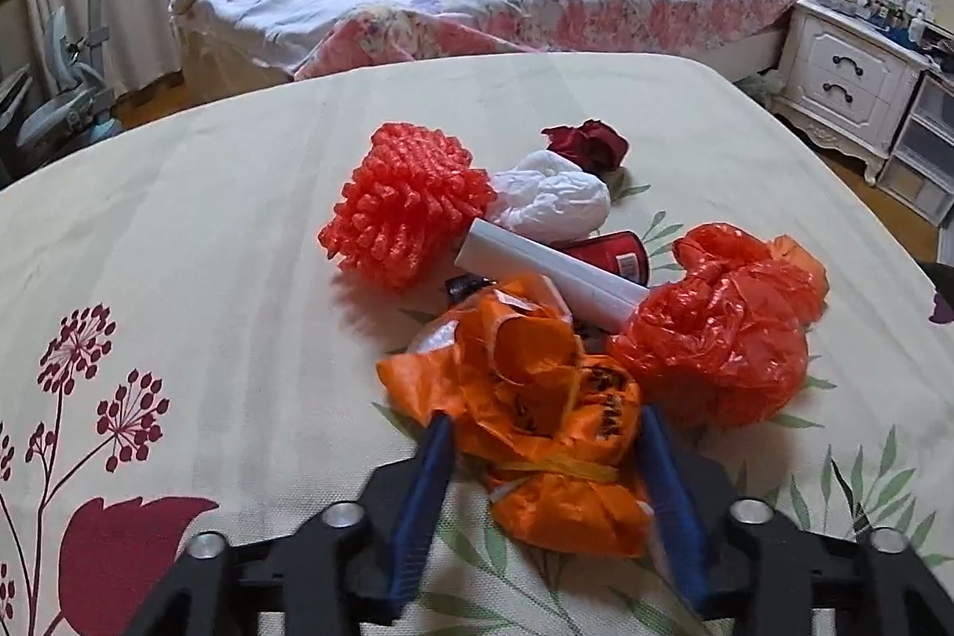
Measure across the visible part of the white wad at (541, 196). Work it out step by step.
Physical size ≈ 4.4 cm
Edges: (493, 172), (600, 226)
Size in pixels = √((600 − 493)² + (226 − 172)²) = 120 px
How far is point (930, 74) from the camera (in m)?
1.126
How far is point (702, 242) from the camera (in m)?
0.155
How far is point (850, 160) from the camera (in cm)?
158.0
